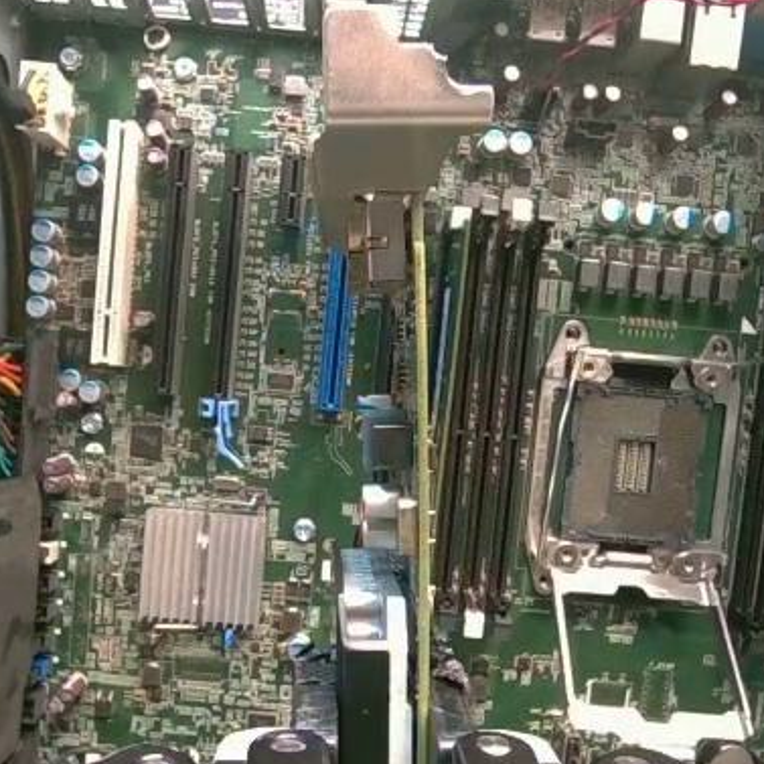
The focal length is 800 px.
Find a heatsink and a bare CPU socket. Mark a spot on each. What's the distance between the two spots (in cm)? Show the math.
Heatsink: at (201, 560), depth ≈ 29.7 cm
Bare CPU socket: at (641, 471), depth ≈ 30.0 cm
Gap across the image ≈ 16.8 cm
Depth gap = 30.0 - 29.7 = 0.3 cm
Total distance = √(gap across the image² + depth gap²) = √(16.8² + 0.3²) = 16.8 cm
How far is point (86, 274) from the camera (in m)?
0.294
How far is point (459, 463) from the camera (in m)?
0.297
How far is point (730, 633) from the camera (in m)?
0.305
